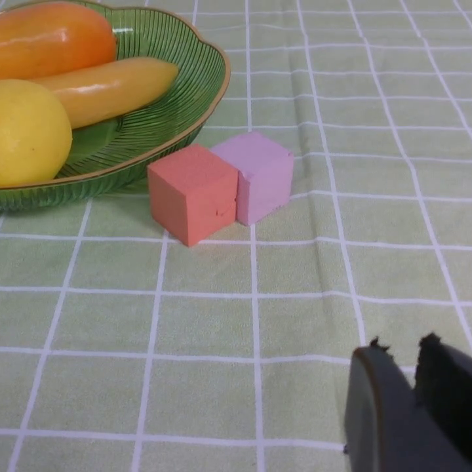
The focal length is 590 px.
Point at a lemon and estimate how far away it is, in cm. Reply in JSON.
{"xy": [3, 135], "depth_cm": 29.8}
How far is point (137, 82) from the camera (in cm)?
38.6
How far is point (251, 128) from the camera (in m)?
0.406
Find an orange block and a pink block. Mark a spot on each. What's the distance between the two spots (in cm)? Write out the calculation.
Orange block: pixel (193, 181), depth ~ 30.5 cm
Pink block: pixel (248, 151), depth ~ 32.6 cm
Difference in the image plane ~ 3.6 cm
Depth difference = 32.6 - 30.5 = 2.1 cm
Total distance = sqrt(difference in the image plane**2 + depth difference**2) = sqrt(3.6**2 + 2.1**2) = 4.2 cm
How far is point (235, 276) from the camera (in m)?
0.302
